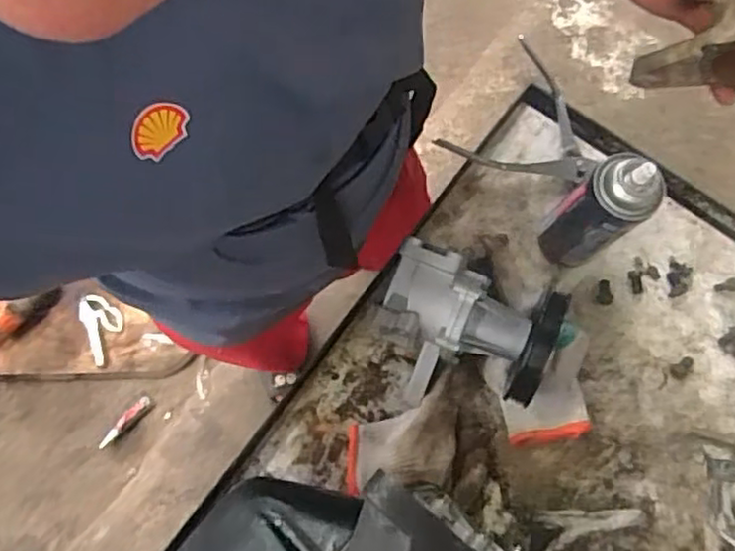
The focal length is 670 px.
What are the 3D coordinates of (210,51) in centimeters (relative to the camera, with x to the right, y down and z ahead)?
(-6.8, -9.7, 28.8)

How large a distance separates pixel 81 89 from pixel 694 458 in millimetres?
614

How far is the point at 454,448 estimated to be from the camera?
1.948 ft

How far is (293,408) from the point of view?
629 millimetres

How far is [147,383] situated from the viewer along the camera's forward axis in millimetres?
1469

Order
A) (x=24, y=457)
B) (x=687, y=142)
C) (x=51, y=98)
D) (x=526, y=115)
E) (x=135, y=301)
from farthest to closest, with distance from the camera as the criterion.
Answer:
(x=687, y=142) > (x=24, y=457) > (x=526, y=115) > (x=135, y=301) > (x=51, y=98)

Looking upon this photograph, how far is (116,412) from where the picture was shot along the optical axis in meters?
1.450

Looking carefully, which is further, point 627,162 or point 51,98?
point 627,162

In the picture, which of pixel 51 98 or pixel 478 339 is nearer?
pixel 51 98

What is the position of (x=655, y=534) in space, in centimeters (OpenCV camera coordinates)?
(26.1, 23.6, 62.2)

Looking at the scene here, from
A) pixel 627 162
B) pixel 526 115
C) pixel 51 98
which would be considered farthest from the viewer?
pixel 526 115

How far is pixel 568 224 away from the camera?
656 millimetres

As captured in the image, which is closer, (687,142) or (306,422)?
(306,422)

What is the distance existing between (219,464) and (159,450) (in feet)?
0.439

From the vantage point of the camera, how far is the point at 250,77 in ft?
1.046

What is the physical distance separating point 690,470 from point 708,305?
6.37 inches

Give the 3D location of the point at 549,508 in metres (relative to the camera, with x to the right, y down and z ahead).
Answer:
(0.165, 0.212, 0.618)

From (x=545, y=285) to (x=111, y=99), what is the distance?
50.0 cm

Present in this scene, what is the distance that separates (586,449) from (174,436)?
103.9 centimetres

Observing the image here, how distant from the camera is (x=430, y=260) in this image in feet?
1.858

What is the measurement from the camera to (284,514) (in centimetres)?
49.1

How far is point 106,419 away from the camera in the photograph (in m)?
1.442

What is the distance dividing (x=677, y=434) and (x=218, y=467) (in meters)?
1.051
